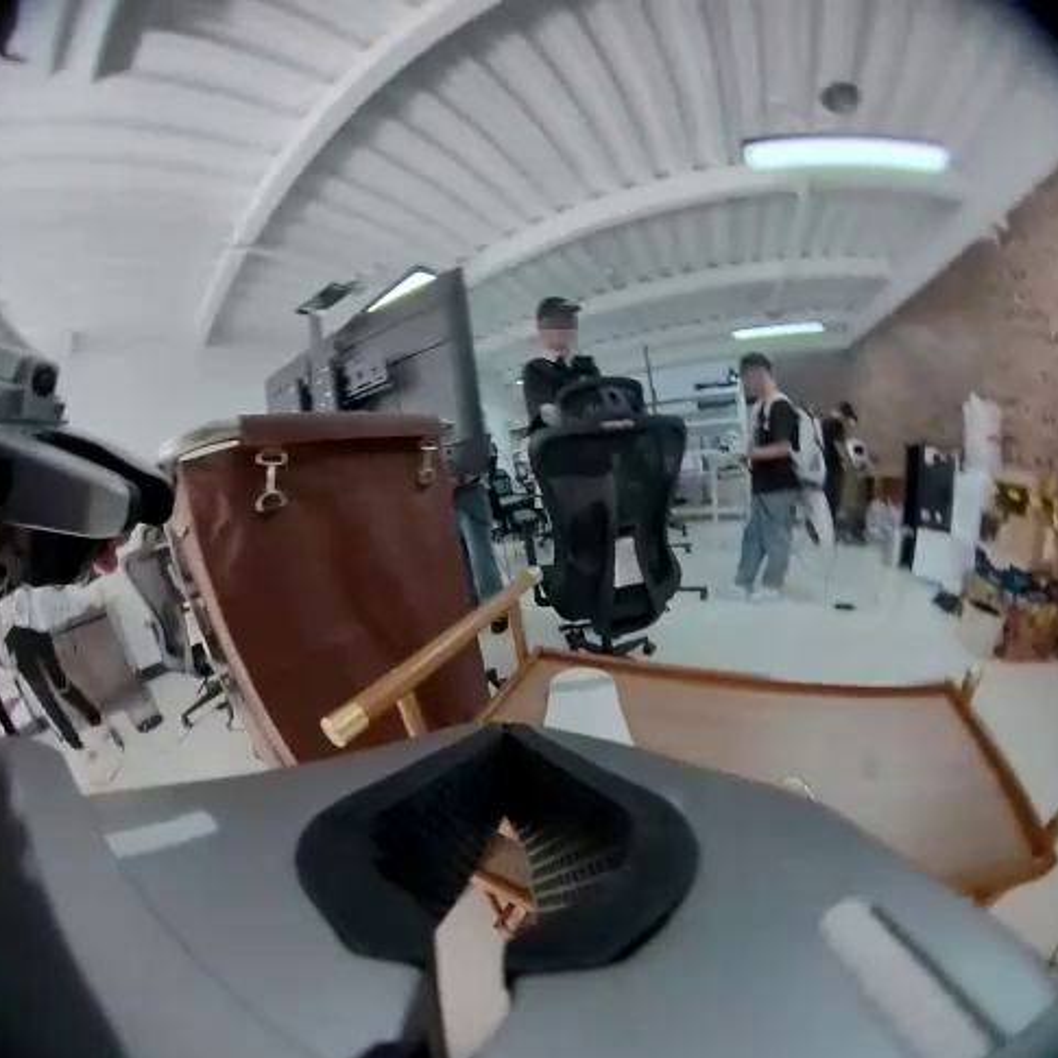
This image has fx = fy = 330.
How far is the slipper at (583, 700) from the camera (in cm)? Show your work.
Real size ≈ 10.2 cm
Edges: (548, 693), (623, 709)
Apparent size = √((623 - 548)² + (709 - 693)²) = 77 px
Depth = focal length × real size / apparent size = 330 × 10.2 / 77 = 43.7 cm
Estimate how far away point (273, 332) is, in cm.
250.5
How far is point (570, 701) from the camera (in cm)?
41.7
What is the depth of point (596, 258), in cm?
236.1
